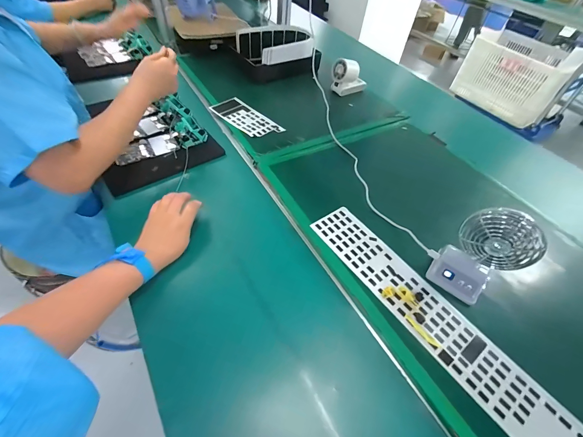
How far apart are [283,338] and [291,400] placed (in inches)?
3.27

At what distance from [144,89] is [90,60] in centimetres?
53.5

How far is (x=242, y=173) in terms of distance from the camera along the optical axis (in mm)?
620

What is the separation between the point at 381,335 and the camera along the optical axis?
42.5 cm

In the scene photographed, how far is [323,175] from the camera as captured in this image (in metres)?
0.630

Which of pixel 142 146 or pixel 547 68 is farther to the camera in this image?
pixel 547 68

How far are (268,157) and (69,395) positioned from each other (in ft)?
1.705

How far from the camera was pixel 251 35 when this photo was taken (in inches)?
33.67

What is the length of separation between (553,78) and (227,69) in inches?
77.70

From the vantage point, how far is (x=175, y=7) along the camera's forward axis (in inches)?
35.40

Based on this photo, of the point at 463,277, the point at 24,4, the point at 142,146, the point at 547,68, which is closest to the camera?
the point at 463,277

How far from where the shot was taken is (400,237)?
57.2 cm

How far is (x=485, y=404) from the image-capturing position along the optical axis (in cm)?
36.8

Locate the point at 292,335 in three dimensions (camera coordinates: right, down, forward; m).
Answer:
(0.001, 0.187, 0.449)

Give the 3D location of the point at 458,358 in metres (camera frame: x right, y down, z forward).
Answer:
(0.238, 0.199, 0.401)

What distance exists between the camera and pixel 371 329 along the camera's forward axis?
0.431 m

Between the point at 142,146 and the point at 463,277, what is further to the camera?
the point at 142,146

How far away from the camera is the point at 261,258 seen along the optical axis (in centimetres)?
50.6

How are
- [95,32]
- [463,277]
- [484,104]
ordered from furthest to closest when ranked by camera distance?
[484,104] > [95,32] > [463,277]

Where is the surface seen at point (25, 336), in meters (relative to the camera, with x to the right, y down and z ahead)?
(-0.265, 0.118, 0.281)

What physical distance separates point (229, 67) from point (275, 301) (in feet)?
2.654

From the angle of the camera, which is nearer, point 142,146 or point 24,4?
point 142,146

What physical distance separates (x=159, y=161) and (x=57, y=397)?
19.01 inches
